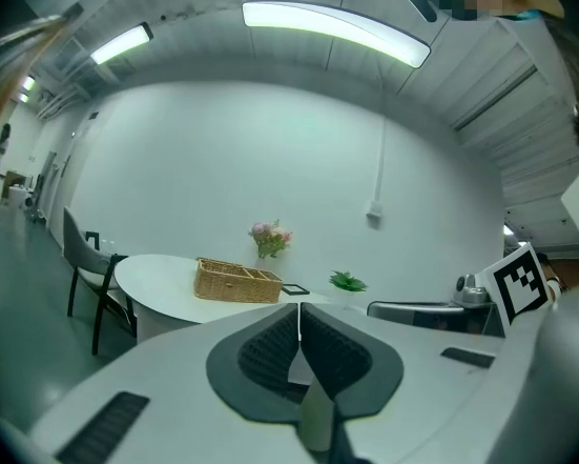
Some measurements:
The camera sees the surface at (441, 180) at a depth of 975 mm.
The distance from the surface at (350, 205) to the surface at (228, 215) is 776 mm.
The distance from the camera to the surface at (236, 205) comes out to 971 mm.
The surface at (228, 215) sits 967 mm from the camera.
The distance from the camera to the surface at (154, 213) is 977 mm.
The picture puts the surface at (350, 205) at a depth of 965 mm.
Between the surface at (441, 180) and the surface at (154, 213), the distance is 2293 mm.
